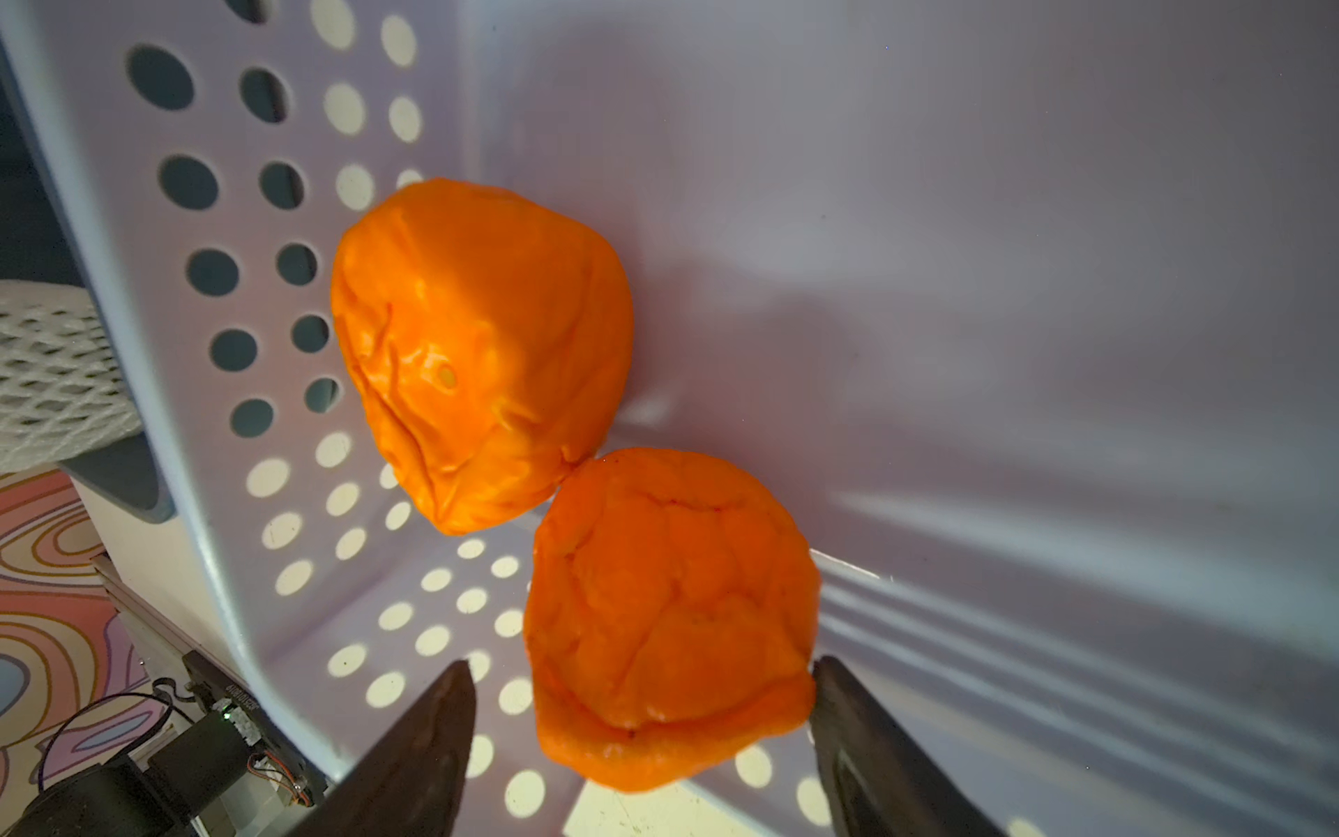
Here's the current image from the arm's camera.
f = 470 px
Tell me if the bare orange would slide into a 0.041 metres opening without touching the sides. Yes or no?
no

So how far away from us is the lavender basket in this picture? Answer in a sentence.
The camera's distance to the lavender basket comes out to 0.090 metres.

